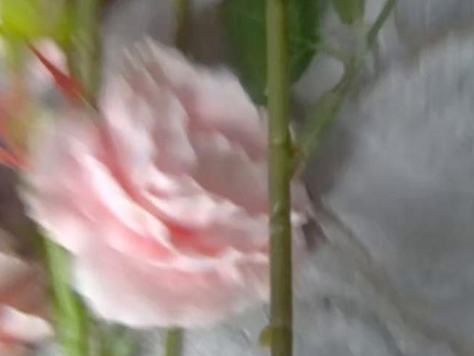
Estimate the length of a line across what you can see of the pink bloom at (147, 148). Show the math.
Real span ≈ 6.6 cm
Edge pixels: (147, 46), (147, 326)
Apparent span = 326 − 46 = 280 px
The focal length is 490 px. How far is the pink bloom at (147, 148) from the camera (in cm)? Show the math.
Depth = focal length × real span / apparent span = 490 × 6.6 / 280 = 11.6 cm
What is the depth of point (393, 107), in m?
0.152
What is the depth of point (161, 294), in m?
0.119
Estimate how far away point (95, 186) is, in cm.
11.5
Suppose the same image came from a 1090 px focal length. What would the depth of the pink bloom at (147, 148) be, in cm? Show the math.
Depth = focal length × real span / apparent span = 1090 × 6.6 / 280 = 25.7 cm
